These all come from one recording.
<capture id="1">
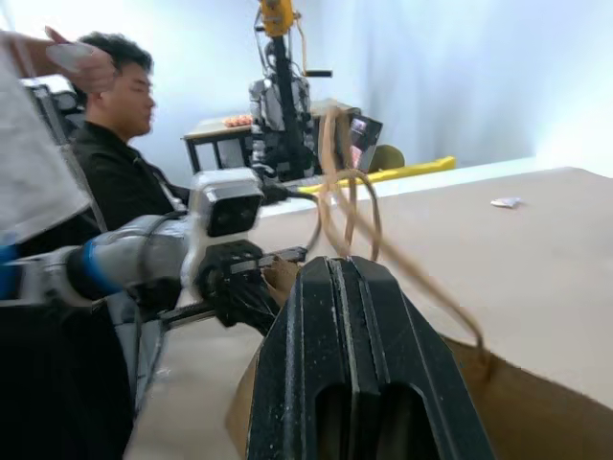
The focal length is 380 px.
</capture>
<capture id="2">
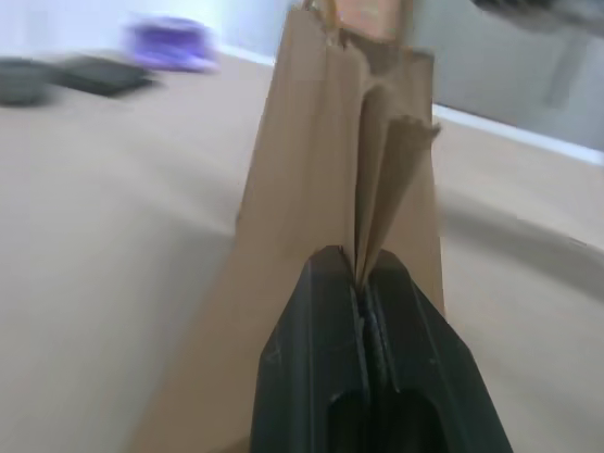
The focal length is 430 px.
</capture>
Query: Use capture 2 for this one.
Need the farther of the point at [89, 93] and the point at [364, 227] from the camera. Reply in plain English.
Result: Ranking the point at [89, 93] and the point at [364, 227] by depth, the farther comes out as the point at [89, 93].
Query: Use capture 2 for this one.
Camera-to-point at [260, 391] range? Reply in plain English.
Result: From the look of it, the point at [260, 391] is 6.2 cm from the camera.
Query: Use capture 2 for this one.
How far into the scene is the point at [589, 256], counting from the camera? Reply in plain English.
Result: Along the camera's viewing axis, the point at [589, 256] is 34.5 cm out.
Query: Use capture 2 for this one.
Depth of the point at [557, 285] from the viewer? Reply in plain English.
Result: The camera sees the point at [557, 285] at a depth of 30.2 cm.
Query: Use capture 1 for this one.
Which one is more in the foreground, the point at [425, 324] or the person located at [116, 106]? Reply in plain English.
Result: In the comparison between the point at [425, 324] and the person located at [116, 106], the closer to the camera is the point at [425, 324].
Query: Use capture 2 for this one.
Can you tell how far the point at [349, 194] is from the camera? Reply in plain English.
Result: The point at [349, 194] sits 8.3 cm from the camera.
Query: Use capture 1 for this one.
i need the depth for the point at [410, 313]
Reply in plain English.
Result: The point at [410, 313] has a depth from the camera of 7.0 cm.
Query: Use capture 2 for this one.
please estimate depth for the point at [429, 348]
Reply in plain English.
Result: The point at [429, 348] appears at a camera distance of 6.4 cm.
